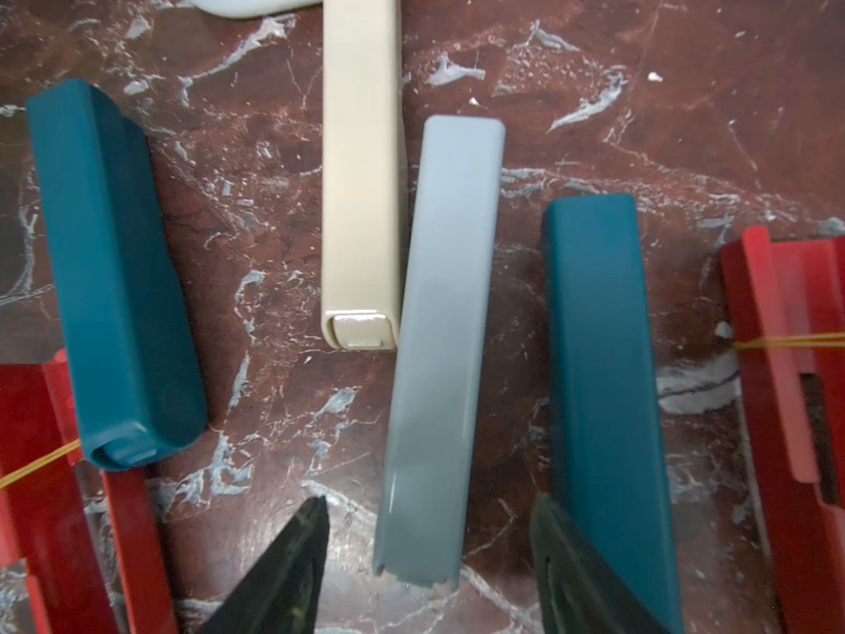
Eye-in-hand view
| Wrist-cam up/down from the gripper axis toward the loose grey bar at (439,357) | up |
| the loose grey bar at (439,357) lateral displacement from the fingertips (inches) | right 0.1 |
| gripper advance to level with the loose grey bar at (439,357) (inches) | 1.2 |
